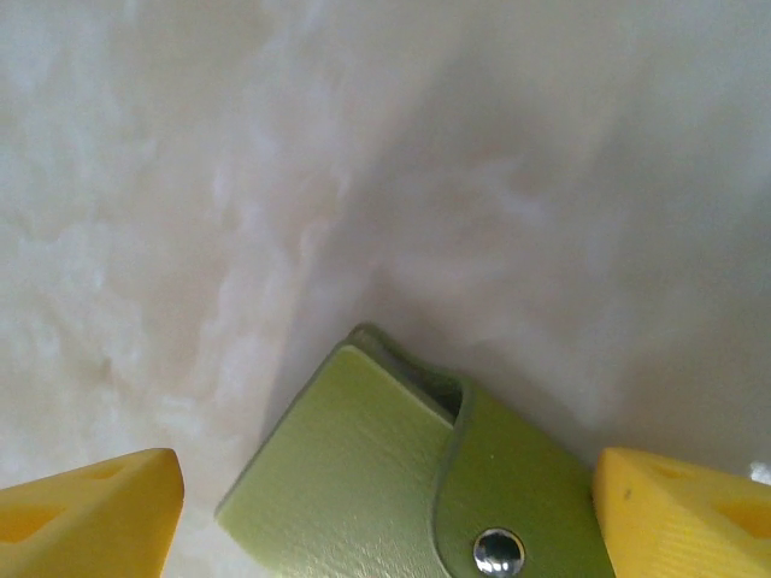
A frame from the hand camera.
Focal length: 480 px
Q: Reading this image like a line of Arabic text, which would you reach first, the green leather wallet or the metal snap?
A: the metal snap
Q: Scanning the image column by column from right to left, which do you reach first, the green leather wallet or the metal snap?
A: the metal snap
